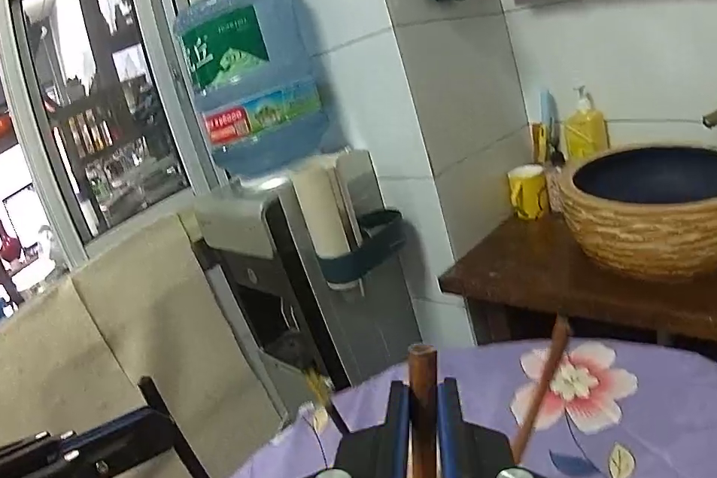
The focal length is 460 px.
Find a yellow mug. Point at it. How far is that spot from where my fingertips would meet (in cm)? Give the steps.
Where the fingertips would meet: pixel (428, 403), depth ≈ 12.9 cm
Yellow mug: pixel (528, 181), depth ≈ 101.2 cm
Ahead = object depth - fingertip depth = 101.2 - 12.9 = 88.3 cm
Right of the fingertips ≈ 23.3 cm
Down from the fingertips ≈ -24.9 cm
Distance = √(ahead² + right² + down²) = √(88.3² + 23.3² + (-24.9)²) = 94.7 cm
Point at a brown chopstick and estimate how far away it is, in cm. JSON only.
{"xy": [561, 331], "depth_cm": 27.0}
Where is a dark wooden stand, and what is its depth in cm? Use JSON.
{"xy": [528, 273], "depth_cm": 83.7}
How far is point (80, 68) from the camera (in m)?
0.806
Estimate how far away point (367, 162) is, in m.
0.962
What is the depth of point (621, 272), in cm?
72.6
